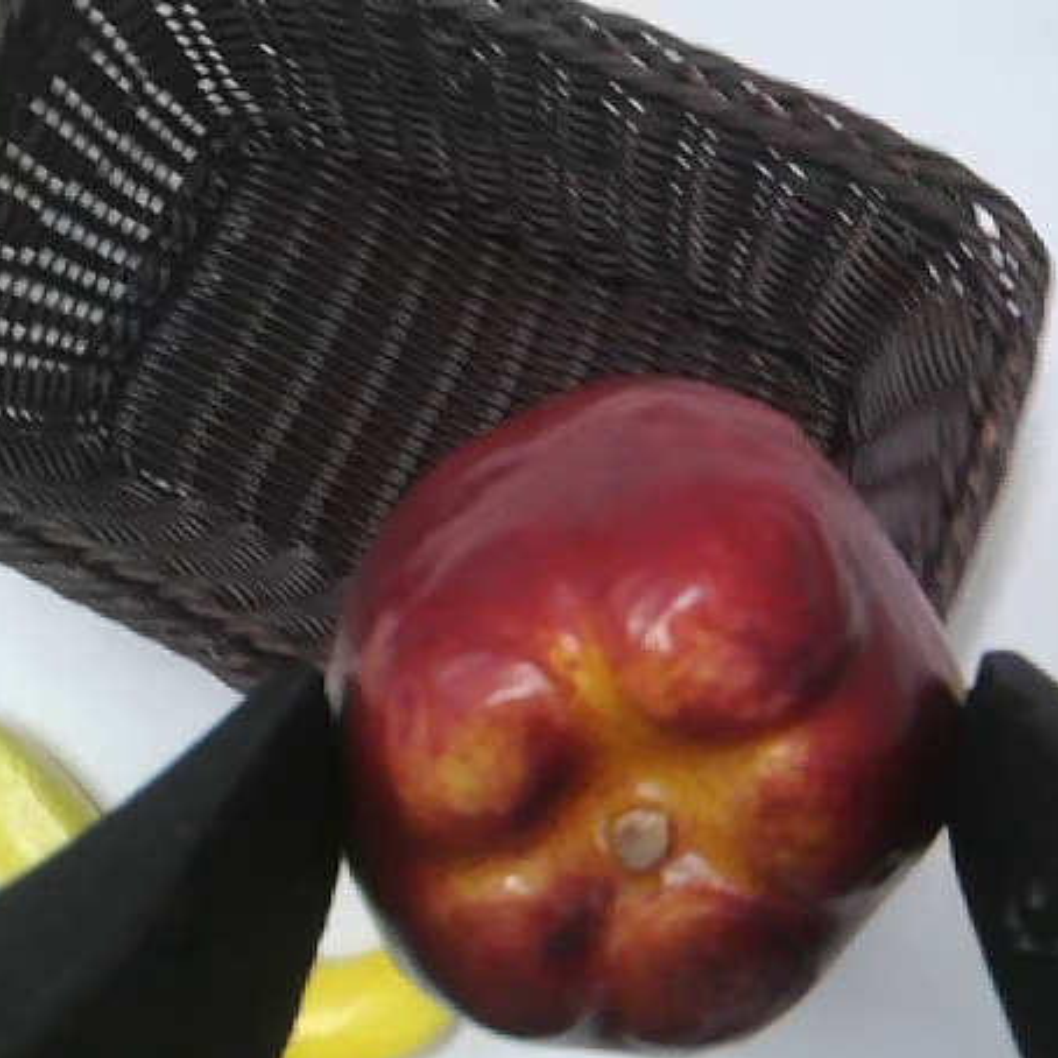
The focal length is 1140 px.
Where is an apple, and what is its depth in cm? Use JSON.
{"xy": [649, 725], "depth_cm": 9.5}
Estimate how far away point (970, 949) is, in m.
0.325
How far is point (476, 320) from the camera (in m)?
0.376
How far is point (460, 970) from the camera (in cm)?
9.7
